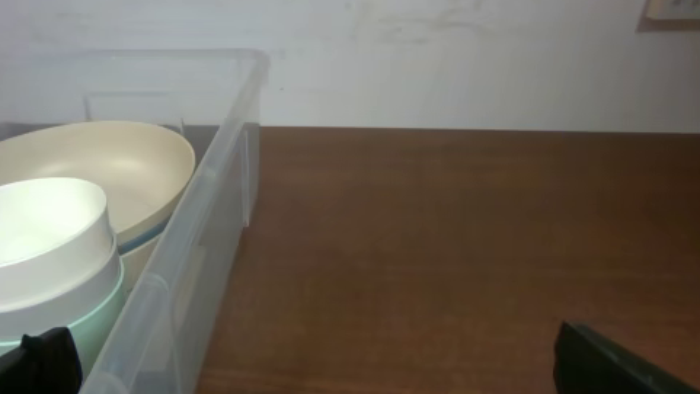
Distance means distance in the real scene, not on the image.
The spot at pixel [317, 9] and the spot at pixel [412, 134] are 19 centimetres apart.
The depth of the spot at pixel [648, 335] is 34 centimetres.
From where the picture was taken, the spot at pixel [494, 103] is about 61 centimetres away.
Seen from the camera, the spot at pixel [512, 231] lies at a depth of 43 centimetres.
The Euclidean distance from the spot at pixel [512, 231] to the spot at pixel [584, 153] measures 21 centimetres.
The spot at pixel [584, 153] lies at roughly 58 centimetres from the camera.
